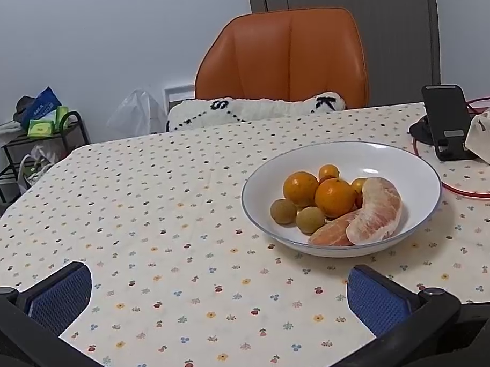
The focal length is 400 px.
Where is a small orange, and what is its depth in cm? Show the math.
Pixel: (335, 195)
Endpoints: (322, 211), (349, 184)
Span in pixels = √((349 - 322)² + (211 - 184)²) = 38 px
Physical span ≈ 3.9 cm
Distance from the camera = focal length · physical span / span in pixels = 400 · 3.9 / 38 = 41.1 cm
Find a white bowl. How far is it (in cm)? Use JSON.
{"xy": [412, 175], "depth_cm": 39.8}
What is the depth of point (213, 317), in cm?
32.1
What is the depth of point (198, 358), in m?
0.283
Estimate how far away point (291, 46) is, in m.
0.992
